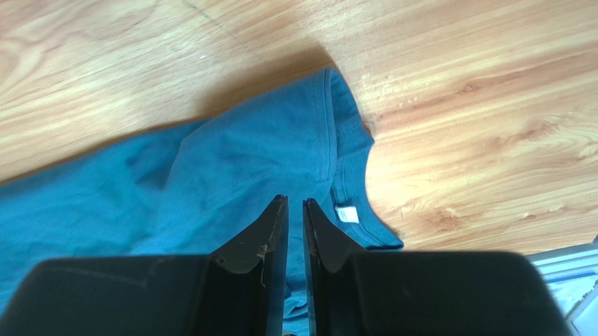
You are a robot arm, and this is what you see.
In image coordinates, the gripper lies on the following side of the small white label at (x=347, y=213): left.
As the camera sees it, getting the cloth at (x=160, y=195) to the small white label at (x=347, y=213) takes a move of 14 centimeters to the right, 2 centimeters down and 4 centimeters forward.
